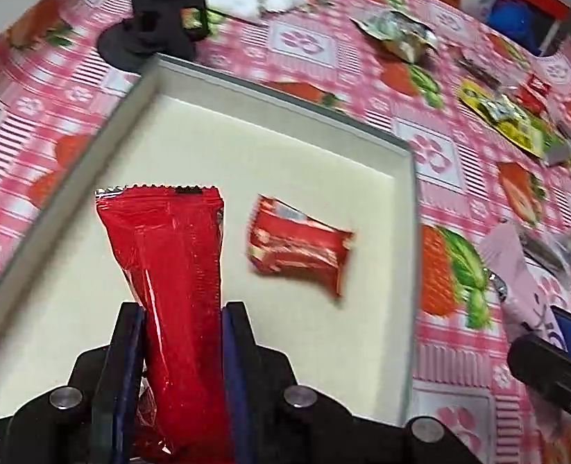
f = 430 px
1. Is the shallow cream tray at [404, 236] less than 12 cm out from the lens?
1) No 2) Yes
1
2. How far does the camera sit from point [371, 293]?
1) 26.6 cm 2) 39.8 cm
1
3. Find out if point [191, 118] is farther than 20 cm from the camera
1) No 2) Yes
2
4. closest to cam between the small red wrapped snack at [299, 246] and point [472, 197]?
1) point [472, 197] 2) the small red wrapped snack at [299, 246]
2
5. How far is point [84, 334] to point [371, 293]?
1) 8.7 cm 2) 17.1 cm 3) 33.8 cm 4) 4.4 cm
2
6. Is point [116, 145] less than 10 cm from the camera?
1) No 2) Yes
1
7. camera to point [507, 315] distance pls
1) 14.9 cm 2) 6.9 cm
1
